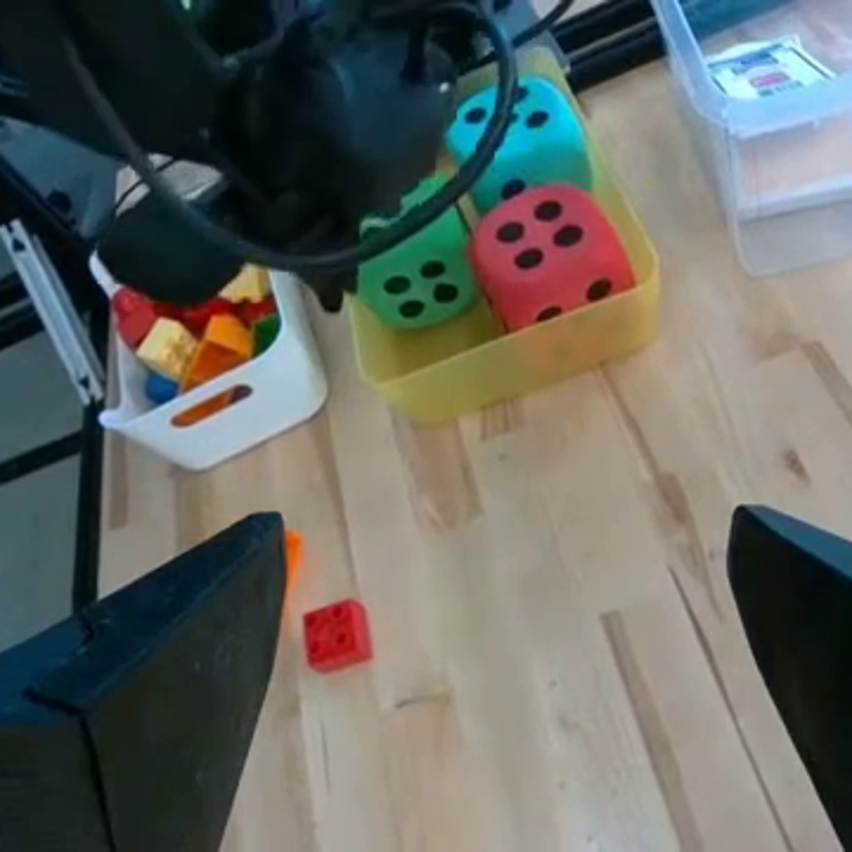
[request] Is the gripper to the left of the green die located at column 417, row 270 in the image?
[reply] No
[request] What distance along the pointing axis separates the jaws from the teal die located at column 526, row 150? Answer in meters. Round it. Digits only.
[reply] 0.43
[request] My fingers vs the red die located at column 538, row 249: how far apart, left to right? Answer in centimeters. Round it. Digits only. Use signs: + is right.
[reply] 4
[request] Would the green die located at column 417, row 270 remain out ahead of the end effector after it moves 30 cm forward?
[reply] Yes
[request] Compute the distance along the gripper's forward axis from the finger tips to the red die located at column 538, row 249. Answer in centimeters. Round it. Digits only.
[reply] 36
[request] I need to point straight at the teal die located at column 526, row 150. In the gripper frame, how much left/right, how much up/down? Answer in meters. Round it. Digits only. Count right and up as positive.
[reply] (0.04, 0.05)
